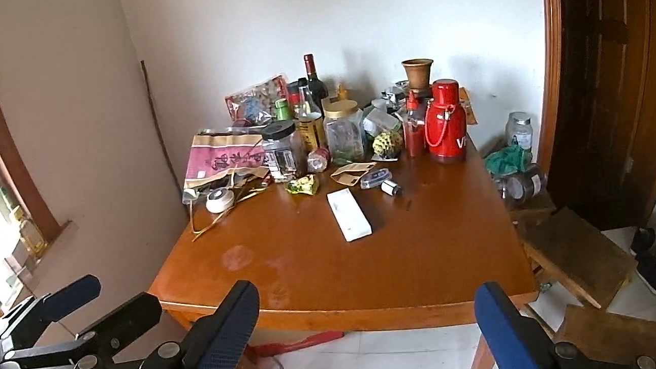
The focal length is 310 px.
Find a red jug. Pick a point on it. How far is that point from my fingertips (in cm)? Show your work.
Where the fingertips would meet: pixel (369, 290), depth: about 12.9 cm
Red jug: pixel (445, 121), depth: about 68.5 cm
Ahead = object depth - fingertip depth = 68.5 - 12.9 = 55.6 cm
Right of the fingertips: about 18.0 cm
Down from the fingertips: about -22.6 cm
Distance = sqrt(ahead^2 + right^2 + down^2) = sqrt(55.6^2 + 18.0^2 + (-22.6)^2) = 62.7 cm
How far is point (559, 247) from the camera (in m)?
0.80
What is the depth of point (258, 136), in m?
0.86
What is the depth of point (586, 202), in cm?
162.1
